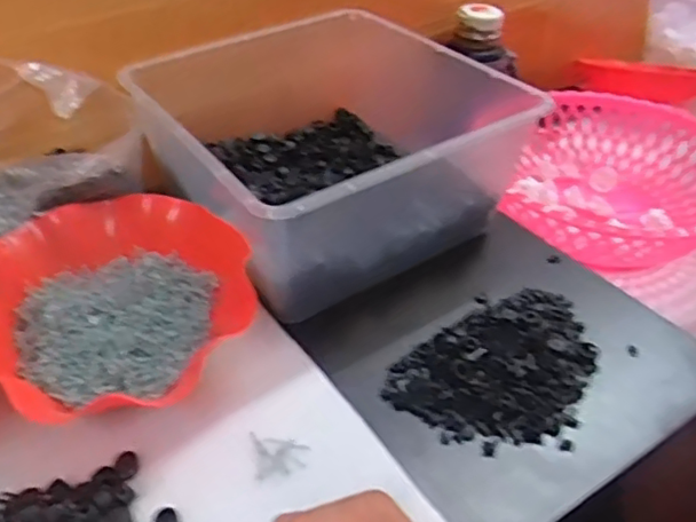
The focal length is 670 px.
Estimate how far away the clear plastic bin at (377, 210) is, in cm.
67.7
